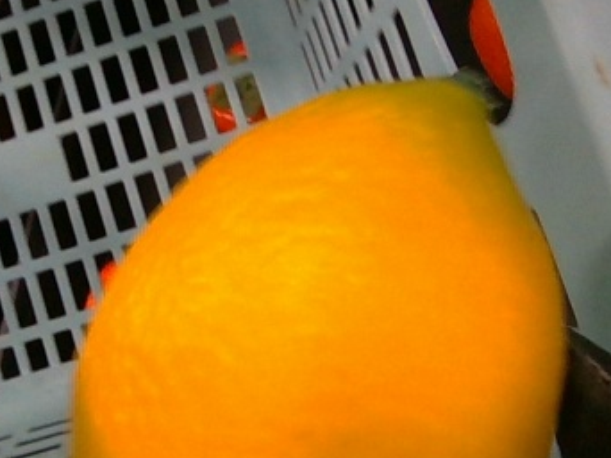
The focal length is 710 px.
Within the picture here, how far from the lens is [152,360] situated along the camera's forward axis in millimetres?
81

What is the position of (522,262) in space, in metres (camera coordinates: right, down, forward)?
(0.025, 0.004, 0.088)

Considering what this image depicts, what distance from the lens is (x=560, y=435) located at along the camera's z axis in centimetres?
9.4

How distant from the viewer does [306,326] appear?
0.252 feet

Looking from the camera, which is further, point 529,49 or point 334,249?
point 529,49

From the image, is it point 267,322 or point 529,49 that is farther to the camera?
point 529,49

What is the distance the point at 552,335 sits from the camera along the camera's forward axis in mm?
91

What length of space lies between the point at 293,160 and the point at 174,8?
26.0 centimetres

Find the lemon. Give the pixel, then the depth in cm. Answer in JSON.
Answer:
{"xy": [320, 344], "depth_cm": 7.7}

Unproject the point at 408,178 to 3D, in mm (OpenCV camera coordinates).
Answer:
(11, -6, 83)

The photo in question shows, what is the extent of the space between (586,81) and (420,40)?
7.7 centimetres

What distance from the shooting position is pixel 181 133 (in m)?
0.325

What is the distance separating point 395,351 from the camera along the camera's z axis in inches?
3.11

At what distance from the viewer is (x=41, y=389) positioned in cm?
30.7

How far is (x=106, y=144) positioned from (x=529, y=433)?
0.276 metres

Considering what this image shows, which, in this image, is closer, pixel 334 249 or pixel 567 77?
pixel 334 249

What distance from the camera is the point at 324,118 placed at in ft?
0.304

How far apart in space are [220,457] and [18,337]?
0.260 m
